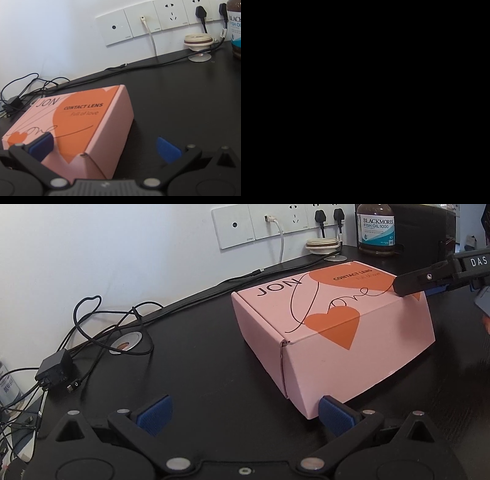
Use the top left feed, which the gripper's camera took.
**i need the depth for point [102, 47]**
It's 45.7 cm away.

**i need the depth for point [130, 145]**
It's 19.4 cm away.

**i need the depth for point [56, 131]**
It's 14.5 cm away.

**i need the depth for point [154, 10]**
It's 38.1 cm away.

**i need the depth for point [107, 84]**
It's 38.3 cm away.

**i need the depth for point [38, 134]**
It's 14.7 cm away.

